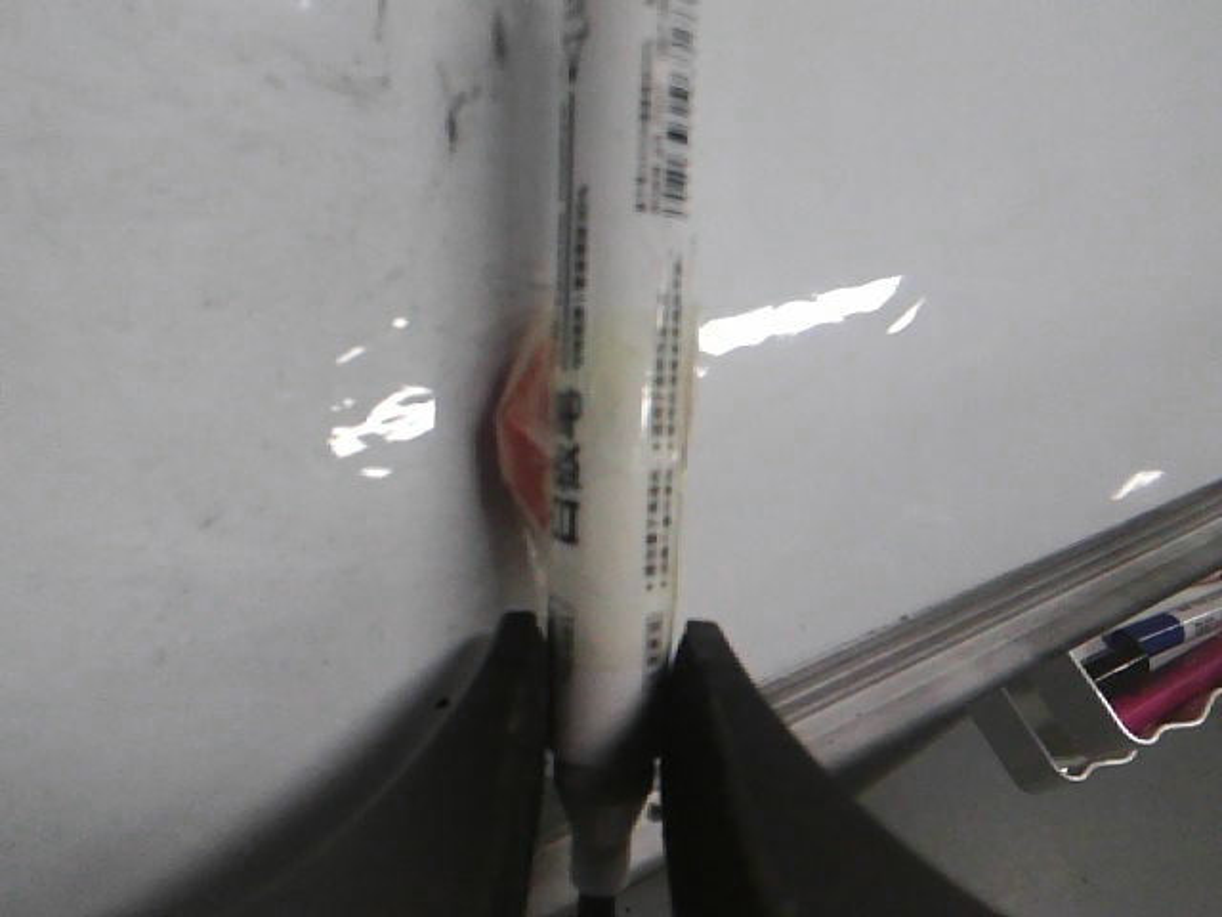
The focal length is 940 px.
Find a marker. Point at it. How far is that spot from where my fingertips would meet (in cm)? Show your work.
Where the fingertips would meet: pixel (608, 688), depth: about 11.6 cm
Marker: pixel (625, 329), depth: about 9.7 cm
Forward = object depth - fingertip depth = 9.7 - 11.6 = -1.9 cm
Right of the fingertips: about 0.2 cm
Down from the fingertips: about -4.2 cm
Straight-line distance = sqrt(forward^2 + right^2 + down^2) = sqrt((-1.9)^2 + 0.2^2 + (-4.2)^2) = 4.6 cm
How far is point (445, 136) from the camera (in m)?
0.123
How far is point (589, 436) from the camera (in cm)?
9.9
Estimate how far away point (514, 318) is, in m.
0.131
